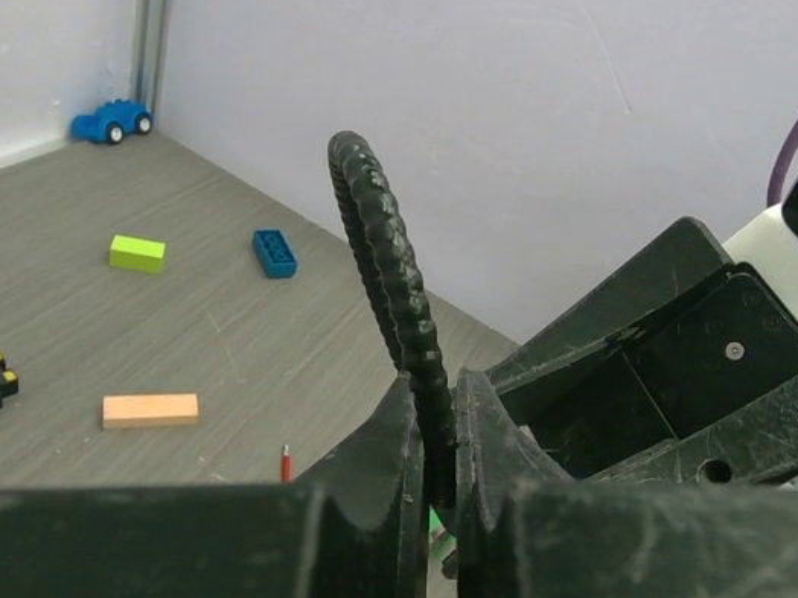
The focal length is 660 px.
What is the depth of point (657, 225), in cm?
73.6
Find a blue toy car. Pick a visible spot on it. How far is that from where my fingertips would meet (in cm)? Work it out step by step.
Where the fingertips would meet: pixel (436, 381), depth ≈ 14.9 cm
Blue toy car: pixel (121, 119), depth ≈ 84.6 cm
Ahead = object depth − fingertip depth = 84.6 − 14.9 = 69.7 cm
Right of the fingertips ≈ -42.4 cm
Down from the fingertips ≈ -25.3 cm
Total distance = √(ahead² + right² + down²) = √(69.7² + (-42.4)² + (-25.3)²) = 85.4 cm
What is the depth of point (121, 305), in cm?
65.1
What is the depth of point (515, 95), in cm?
72.8
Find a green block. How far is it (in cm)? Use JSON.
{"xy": [134, 253], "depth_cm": 68.0}
